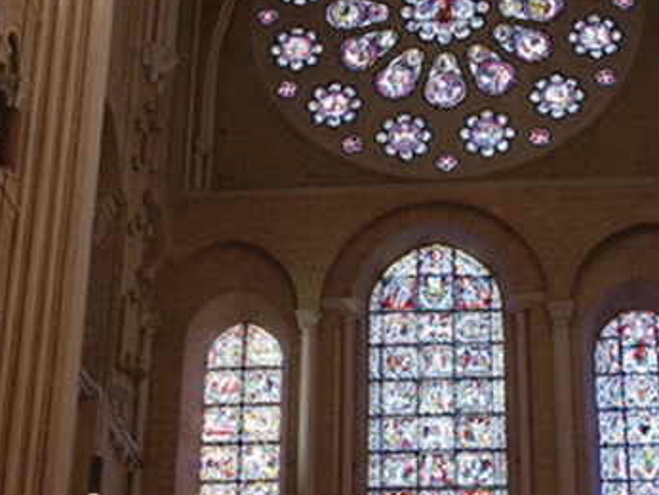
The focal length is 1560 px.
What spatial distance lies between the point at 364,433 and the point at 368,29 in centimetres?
657

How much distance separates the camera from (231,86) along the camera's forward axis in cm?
2375

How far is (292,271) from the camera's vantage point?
21.8 metres

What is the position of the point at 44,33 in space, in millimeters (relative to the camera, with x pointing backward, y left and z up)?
(-15571, 2827, 2128)

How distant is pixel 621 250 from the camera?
2156 centimetres

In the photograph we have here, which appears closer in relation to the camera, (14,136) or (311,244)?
(14,136)

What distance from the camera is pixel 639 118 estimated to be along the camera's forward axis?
893 inches

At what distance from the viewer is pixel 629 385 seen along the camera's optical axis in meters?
21.3

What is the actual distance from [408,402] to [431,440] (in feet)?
2.08

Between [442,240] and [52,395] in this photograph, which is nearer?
[52,395]

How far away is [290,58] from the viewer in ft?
78.6

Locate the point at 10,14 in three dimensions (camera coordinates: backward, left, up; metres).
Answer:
(-14.79, 3.01, 2.20)

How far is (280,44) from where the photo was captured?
2409cm

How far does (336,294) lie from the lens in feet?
71.3

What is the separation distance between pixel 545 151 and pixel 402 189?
7.26 ft

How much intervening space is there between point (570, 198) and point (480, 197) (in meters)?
1.25

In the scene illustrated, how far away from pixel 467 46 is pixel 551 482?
23.4 feet

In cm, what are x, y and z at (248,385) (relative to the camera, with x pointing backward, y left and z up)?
(-2203, 114, -195)

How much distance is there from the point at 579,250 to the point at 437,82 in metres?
3.78

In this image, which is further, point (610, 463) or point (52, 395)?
point (610, 463)

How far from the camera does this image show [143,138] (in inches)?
829
